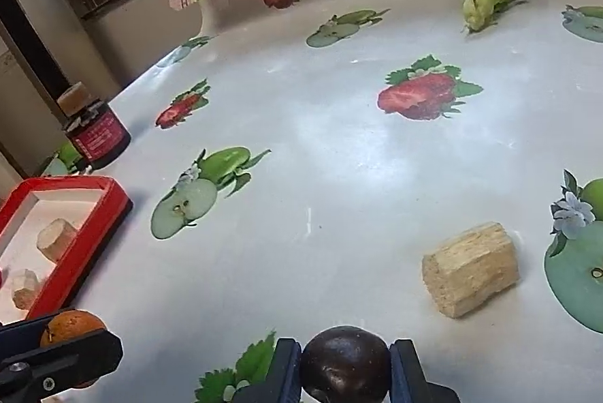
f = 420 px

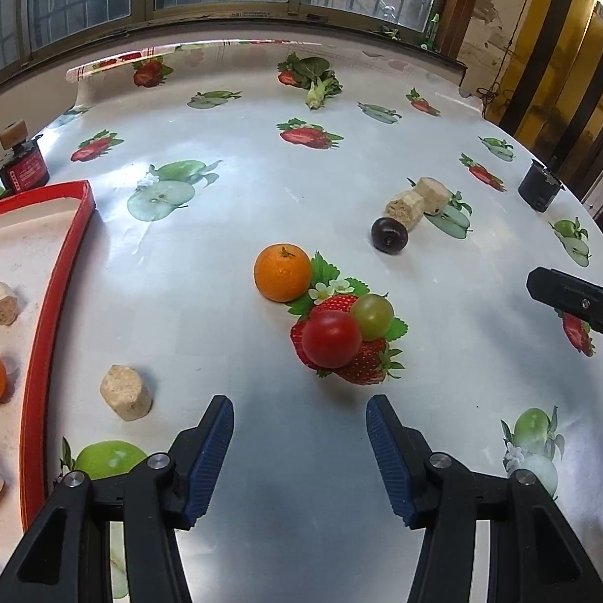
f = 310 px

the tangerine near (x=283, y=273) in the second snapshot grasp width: 34 mm.
